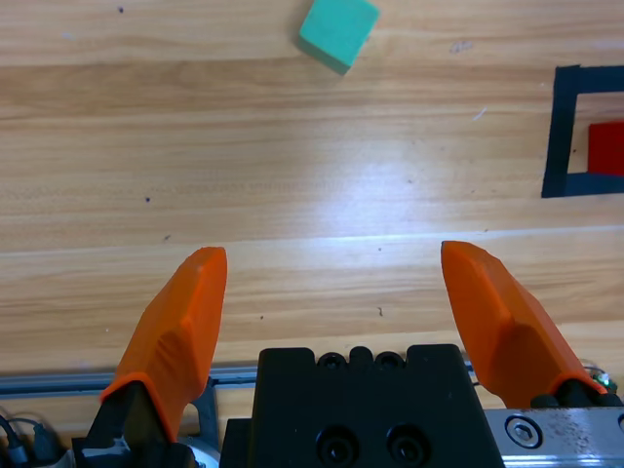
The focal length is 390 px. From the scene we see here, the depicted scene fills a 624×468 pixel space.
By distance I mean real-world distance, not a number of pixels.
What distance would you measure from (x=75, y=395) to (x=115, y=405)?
33.5 centimetres

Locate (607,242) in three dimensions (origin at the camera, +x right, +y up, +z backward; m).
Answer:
(0.261, -0.005, -0.334)

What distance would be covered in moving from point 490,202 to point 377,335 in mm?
151

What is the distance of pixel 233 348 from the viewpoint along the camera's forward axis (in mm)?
342

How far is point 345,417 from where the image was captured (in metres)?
0.066

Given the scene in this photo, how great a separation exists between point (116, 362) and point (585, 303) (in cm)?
42.8

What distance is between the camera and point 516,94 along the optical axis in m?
0.299

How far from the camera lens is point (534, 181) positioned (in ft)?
1.042

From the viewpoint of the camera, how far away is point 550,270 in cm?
33.8

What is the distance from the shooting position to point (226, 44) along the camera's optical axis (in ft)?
0.920

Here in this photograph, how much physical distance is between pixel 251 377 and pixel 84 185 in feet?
0.699

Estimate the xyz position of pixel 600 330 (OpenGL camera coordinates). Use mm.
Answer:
(271, -87, -356)

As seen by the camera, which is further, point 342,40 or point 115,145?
point 115,145

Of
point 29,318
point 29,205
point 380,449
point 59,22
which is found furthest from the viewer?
point 29,318

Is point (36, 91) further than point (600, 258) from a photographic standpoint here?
No

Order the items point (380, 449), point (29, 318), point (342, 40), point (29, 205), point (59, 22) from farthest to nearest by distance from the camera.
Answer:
point (29, 318) > point (29, 205) > point (59, 22) > point (342, 40) > point (380, 449)

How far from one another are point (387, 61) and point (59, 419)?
1.388ft

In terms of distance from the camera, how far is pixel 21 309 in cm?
32.4

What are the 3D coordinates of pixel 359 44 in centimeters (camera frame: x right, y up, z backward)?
(3.1, 12.5, -24.7)

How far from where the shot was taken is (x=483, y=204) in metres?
0.320

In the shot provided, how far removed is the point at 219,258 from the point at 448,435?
90 mm

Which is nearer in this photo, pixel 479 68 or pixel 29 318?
pixel 479 68

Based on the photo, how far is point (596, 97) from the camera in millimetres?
303
